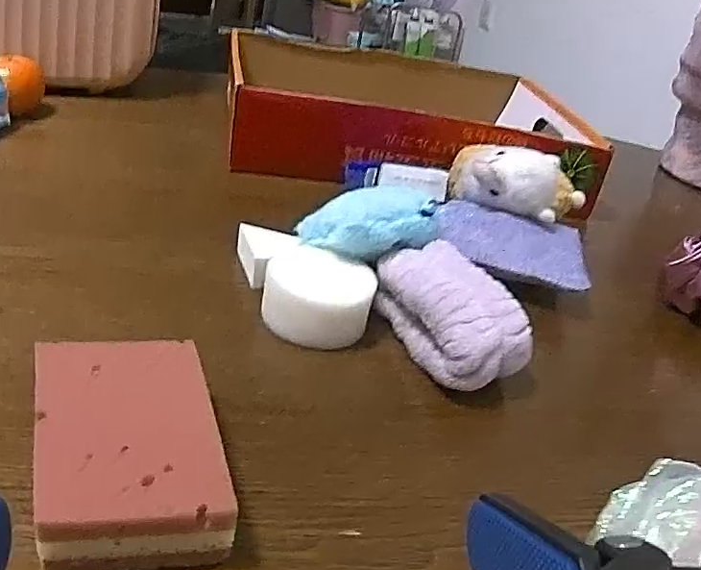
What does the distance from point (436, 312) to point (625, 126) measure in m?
1.197

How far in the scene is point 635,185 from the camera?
30.01 inches

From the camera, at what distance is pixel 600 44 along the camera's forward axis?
146.9 centimetres

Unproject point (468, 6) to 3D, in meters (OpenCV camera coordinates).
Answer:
(0.405, -0.907, 2.217)

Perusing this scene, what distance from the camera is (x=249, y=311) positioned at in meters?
0.394

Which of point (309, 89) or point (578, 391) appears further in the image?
point (309, 89)

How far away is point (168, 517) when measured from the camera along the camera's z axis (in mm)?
224

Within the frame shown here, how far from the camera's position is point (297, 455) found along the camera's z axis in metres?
0.308

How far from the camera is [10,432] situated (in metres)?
0.277

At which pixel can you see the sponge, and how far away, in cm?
(131, 451), 24.4 cm

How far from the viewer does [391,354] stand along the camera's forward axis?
38.7 centimetres

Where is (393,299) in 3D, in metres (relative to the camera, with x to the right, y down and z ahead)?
(0.024, 0.008, 0.398)

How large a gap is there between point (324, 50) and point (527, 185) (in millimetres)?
353

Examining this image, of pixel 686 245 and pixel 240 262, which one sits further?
pixel 686 245

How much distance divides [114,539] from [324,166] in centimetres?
39.1

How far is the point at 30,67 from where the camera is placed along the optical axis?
22.54 inches

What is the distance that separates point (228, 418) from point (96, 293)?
0.119 m

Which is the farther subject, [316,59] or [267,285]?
[316,59]
